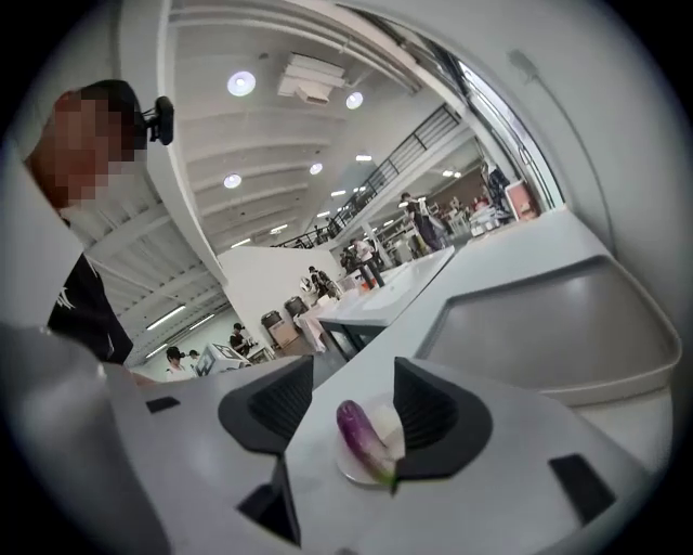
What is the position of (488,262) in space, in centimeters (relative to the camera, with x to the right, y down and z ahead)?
(49.9, -6.2, 48.3)

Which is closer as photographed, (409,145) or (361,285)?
(361,285)

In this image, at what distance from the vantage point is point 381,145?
14.927ft

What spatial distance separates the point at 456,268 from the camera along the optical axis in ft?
2.069

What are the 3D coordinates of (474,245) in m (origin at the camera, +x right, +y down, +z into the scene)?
(0.666, -0.184, 0.740)

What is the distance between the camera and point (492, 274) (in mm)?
403

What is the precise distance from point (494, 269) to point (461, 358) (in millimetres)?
371

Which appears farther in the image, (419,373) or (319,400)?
(319,400)

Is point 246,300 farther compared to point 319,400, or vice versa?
point 246,300

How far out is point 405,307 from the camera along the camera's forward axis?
0.579 meters

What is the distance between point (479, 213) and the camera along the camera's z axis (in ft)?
9.921

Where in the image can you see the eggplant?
[363, 437]

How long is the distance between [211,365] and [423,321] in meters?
0.488

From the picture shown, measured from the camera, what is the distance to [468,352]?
0.225 meters

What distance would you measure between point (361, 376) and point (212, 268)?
11.691ft

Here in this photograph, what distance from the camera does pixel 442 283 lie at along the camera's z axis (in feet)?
1.920

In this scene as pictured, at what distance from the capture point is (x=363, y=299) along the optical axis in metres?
0.939

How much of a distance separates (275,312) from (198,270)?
230.5 cm
